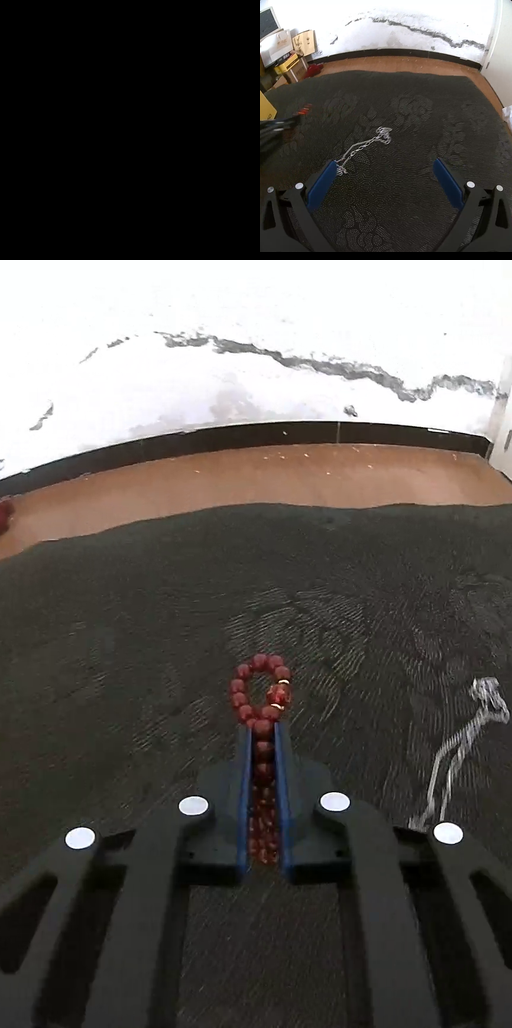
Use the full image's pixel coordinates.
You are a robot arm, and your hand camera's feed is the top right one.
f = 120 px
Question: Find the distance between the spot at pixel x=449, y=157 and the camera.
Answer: 0.175 m

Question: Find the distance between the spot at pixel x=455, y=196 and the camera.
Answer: 0.062 m

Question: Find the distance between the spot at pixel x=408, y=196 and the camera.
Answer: 0.149 m

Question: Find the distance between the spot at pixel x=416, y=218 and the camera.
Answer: 0.128 m

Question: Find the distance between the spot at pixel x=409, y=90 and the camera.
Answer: 0.267 m

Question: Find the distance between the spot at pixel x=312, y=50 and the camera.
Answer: 1.087 m

